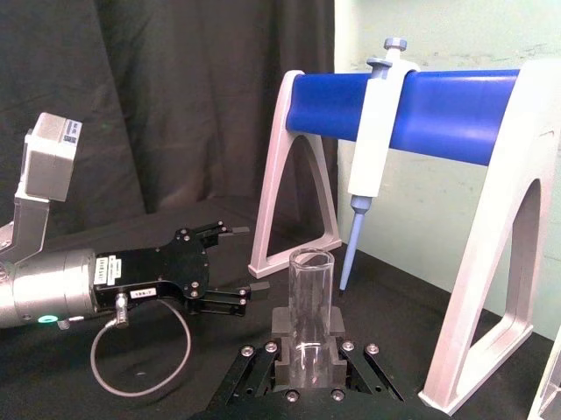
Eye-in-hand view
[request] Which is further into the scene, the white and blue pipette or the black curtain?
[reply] black curtain
